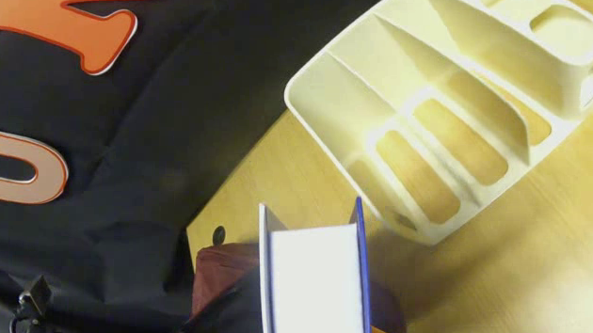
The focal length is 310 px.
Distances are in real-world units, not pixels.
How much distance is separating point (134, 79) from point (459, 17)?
1.529 ft

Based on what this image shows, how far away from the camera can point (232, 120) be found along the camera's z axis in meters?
0.594

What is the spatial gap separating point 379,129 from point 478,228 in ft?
0.724

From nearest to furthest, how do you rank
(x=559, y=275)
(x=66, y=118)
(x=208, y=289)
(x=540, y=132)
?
(x=559, y=275) < (x=540, y=132) < (x=66, y=118) < (x=208, y=289)

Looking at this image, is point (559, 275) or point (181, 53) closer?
point (559, 275)

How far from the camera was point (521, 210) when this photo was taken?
274mm

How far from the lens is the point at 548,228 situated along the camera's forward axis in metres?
0.243

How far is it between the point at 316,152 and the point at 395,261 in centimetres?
27.4

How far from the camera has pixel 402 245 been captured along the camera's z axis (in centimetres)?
37.0

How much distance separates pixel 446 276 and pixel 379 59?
1.050 feet

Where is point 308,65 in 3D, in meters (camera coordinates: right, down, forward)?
(0.013, -0.138, 0.345)

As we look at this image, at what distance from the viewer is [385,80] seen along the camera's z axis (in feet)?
1.272

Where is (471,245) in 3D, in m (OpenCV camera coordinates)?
(0.208, 0.101, 0.305)

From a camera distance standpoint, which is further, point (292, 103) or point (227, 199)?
point (227, 199)

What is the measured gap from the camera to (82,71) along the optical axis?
1.138ft

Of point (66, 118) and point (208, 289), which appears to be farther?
point (208, 289)

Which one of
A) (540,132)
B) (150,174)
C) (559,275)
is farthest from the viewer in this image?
(150,174)

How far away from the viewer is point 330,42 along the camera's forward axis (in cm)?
33.3

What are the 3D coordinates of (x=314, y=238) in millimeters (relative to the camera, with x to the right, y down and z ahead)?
(6, 27, 99)

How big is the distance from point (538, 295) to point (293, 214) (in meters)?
0.426

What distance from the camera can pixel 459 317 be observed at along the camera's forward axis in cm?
27.7

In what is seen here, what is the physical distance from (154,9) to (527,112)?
1.713 ft

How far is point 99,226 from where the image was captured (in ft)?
2.152
